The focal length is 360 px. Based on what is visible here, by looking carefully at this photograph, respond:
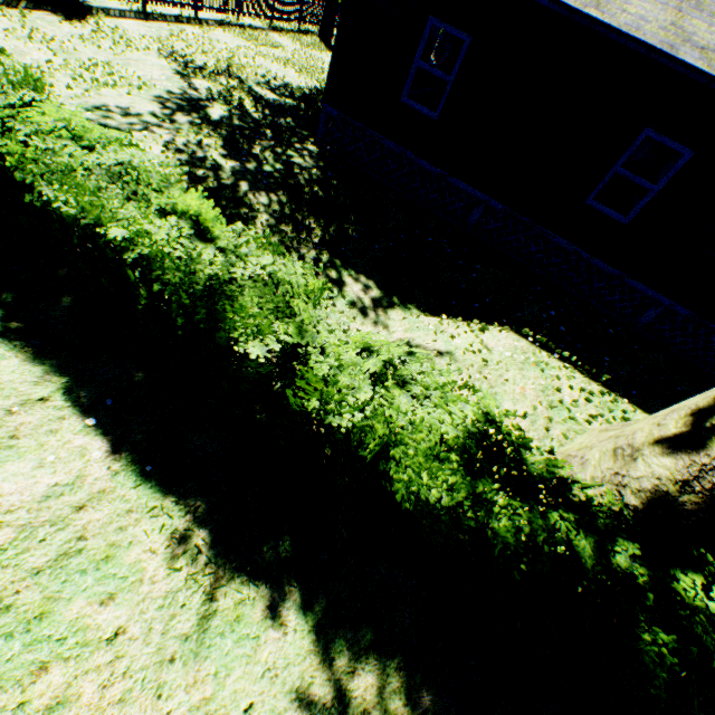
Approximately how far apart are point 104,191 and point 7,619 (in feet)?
12.1

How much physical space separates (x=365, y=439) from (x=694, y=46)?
8.36 meters

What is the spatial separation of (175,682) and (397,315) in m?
5.46

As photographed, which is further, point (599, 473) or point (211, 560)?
point (599, 473)

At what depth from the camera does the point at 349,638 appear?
3.18 m

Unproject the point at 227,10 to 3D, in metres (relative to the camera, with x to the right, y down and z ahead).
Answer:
(-5.79, -15.43, 15.91)

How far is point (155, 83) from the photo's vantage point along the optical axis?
9594 millimetres

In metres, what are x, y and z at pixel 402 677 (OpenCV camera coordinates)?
(0.40, 2.80, 3.13)

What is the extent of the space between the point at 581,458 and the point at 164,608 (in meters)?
4.69

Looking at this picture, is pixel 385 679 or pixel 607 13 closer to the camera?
pixel 385 679

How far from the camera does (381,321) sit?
634 centimetres

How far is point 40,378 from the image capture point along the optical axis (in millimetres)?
3814

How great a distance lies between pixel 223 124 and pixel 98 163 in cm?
665

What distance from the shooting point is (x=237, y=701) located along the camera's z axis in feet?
9.03

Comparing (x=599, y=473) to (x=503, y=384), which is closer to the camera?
(x=599, y=473)

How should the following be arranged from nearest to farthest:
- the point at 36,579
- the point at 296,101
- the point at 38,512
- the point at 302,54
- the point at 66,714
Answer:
the point at 66,714, the point at 36,579, the point at 38,512, the point at 296,101, the point at 302,54

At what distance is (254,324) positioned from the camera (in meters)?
3.02

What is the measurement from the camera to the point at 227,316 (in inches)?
120

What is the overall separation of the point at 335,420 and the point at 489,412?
1.40 meters

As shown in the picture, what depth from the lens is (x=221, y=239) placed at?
3.87 metres

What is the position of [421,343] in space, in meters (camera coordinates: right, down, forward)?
(1.06, -0.23, 5.90)

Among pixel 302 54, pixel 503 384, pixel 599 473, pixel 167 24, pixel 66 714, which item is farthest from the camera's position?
pixel 302 54

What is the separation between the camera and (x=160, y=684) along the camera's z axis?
261cm
